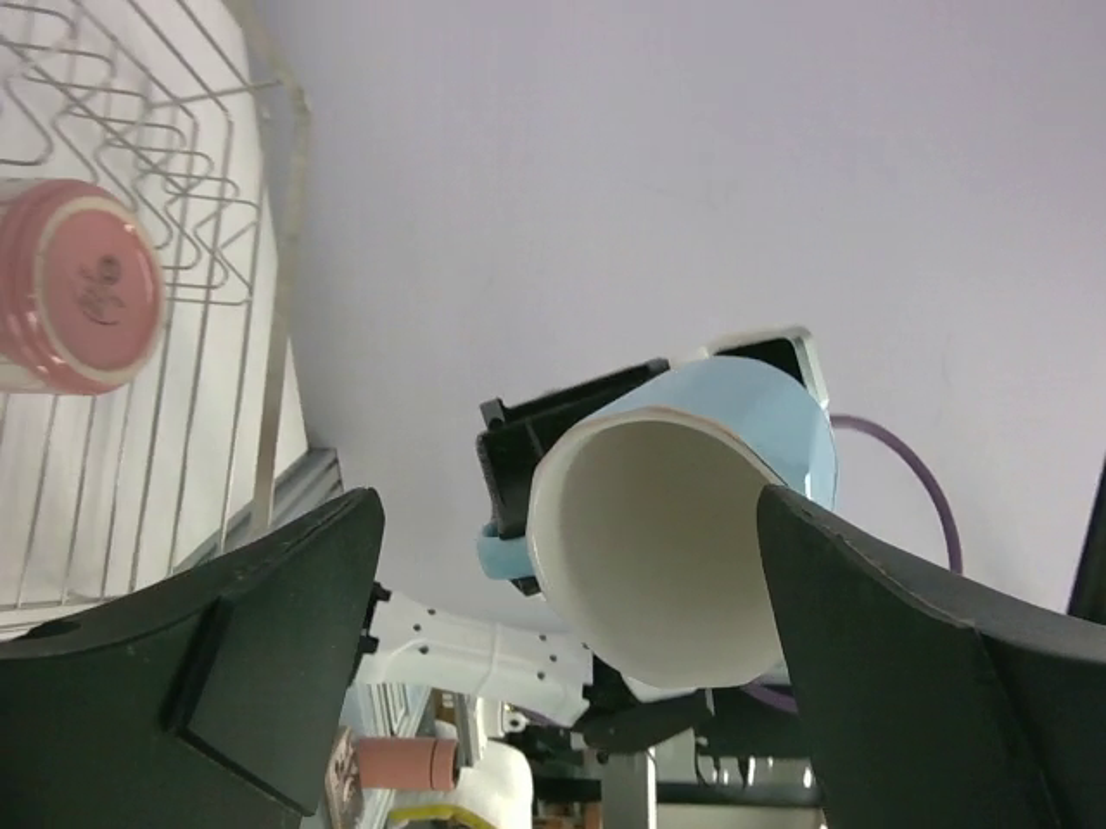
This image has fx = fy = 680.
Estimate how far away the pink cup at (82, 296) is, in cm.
26.9
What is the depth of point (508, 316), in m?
0.779
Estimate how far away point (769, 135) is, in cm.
69.6
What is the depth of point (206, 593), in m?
0.087
